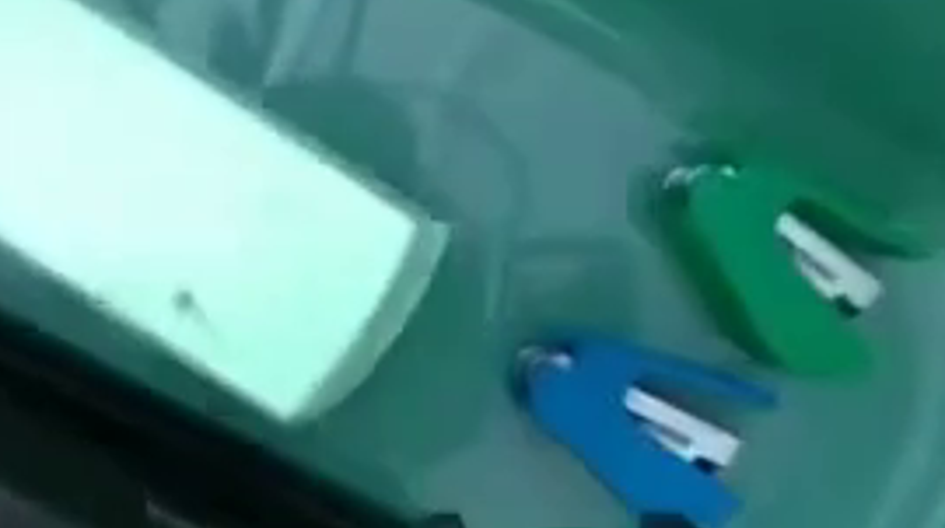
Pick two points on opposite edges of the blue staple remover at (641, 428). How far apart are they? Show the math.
Real span ≈ 3.5 cm
Opposite edges: (519, 384), (729, 460)
Span in the image = √((729 - 519)² + (460 - 384)²) = 223 px
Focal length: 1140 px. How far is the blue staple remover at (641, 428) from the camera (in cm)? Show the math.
Distance = focal length · real span / span in the image = 1140 · 3.5 / 223 = 17.9 cm
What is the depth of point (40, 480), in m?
0.130
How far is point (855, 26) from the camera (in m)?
0.143
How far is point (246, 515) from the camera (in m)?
0.142
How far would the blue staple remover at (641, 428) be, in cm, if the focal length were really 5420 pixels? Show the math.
Distance = focal length · real span / span in the image = 5420 · 3.5 / 223 = 85.1 cm
